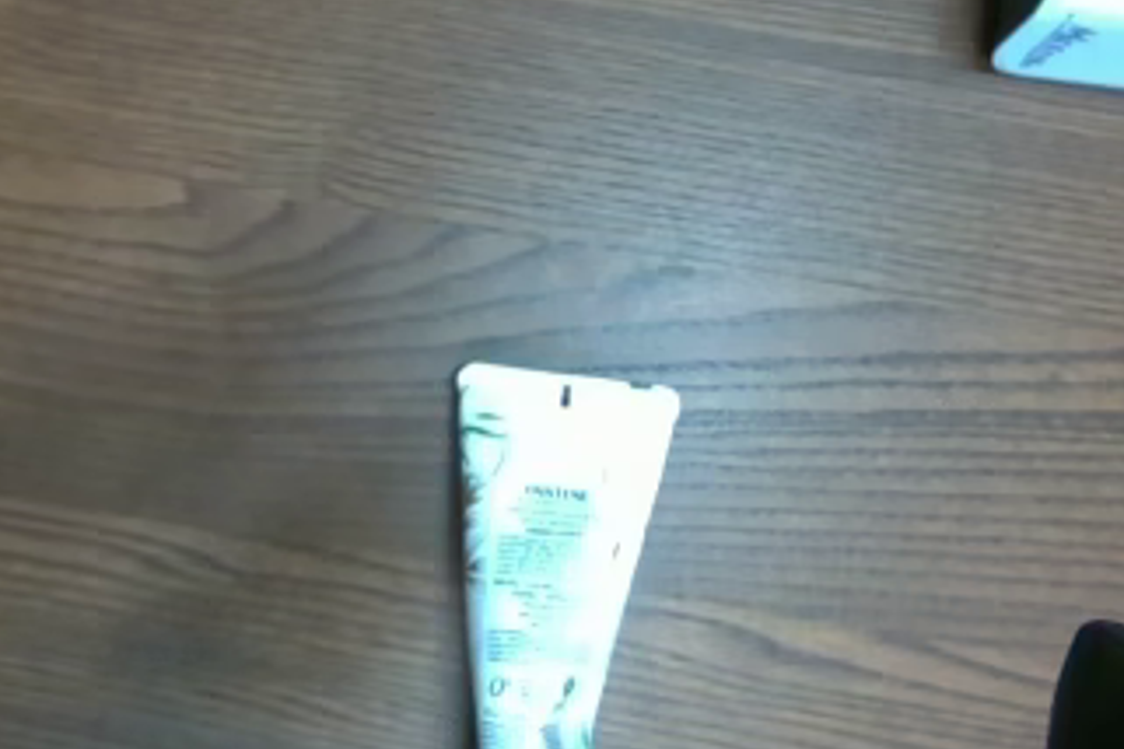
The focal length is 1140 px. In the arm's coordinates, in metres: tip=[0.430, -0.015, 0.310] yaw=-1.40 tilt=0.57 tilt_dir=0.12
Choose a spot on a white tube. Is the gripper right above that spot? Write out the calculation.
White tube: at (562, 435)
Spot straight below the gripper: (404, 475)
Offset right in the picture ≈ 0.054 m
Offset up in the picture ≈ 0.016 m
Picture right, in the arm's axes = (cos(yaw), sin(yaw)) = (cos(-1.40), sin(-1.40)) = (0.170, -0.985)
Picture up, in the arm's axes = (-sin(yaw), cos(yaw)) = (0.985, 0.170)
Move = offset right × picture right + offset up × picture up = 0.054 × (0.170, -0.985) + 0.016 × (0.985, 0.170) = (0.025, -0.050) m
Target = tip + move = (0.430, -0.015) + (0.025, -0.050) = (0.455, -0.065) m
Distance to move = √(0.025² + (-0.050)²) = 0.056 m
Lined up (within 0.02 m)? 0.056 ≥ 0.02, so no
